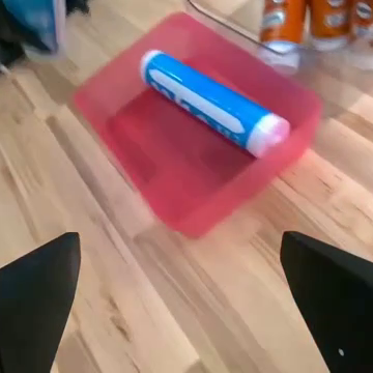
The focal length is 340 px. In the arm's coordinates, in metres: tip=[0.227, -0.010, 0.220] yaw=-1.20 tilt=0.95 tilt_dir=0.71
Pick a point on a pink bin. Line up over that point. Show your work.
Pink bin: pixel (130, 124)
Spot straight below the gripper: (279, 329)
Gap right in the picture ≈ -0.155 m
Gap up in the picture ≈ 0.273 m
Picture right, in the arm's axes = (cos(yaw), sin(yaw)) = (cos(-1.20), sin(-1.20)) = (0.362, -0.932)
Picture up, in the arm's axes = (-sin(yaw), cos(yaw)) = (0.932, 0.362)
Move = gap right × picture right + gap up × picture up = -0.155 × (0.362, -0.932) + 0.273 × (0.932, 0.362) = (0.198, 0.243) m
Target = tip + move = (0.227, -0.010) + (0.198, 0.243) = (0.425, 0.233) m
Length of the move = √(0.198² + 0.243²) = 0.313 m
Lined up already (within 0.02 m)? 0.313 ≥ 0.02, so no
